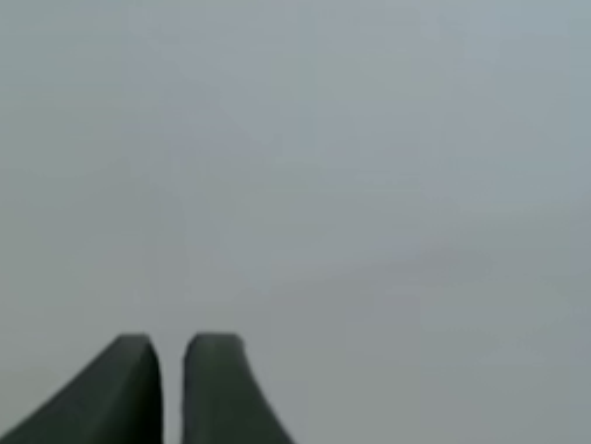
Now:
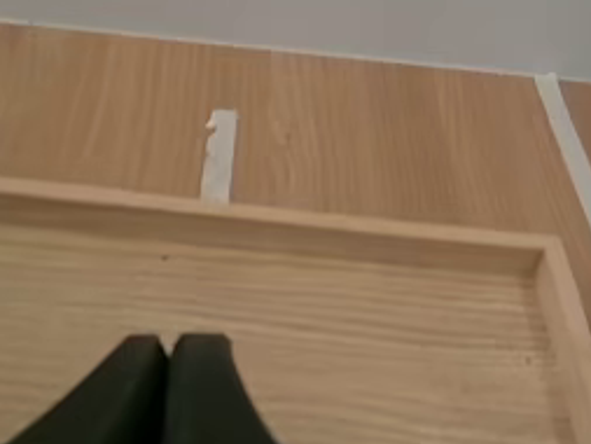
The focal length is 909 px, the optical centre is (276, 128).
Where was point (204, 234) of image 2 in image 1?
out of view
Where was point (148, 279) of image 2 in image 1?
out of view
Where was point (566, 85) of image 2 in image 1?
out of view
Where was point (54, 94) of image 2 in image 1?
out of view
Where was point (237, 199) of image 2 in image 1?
out of view
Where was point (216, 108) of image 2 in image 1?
out of view
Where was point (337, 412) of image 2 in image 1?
out of view
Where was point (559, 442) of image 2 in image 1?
out of view
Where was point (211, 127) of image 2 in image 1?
out of view
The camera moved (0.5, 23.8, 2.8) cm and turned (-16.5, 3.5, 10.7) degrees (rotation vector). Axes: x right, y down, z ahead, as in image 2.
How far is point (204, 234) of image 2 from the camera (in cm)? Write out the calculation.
In image 1: out of view, so can't triangulate
Estimated depth ≈ 33.2 cm
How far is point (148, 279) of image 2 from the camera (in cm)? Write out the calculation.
In image 1: out of view, so can't triangulate
Estimated depth ≈ 31.8 cm
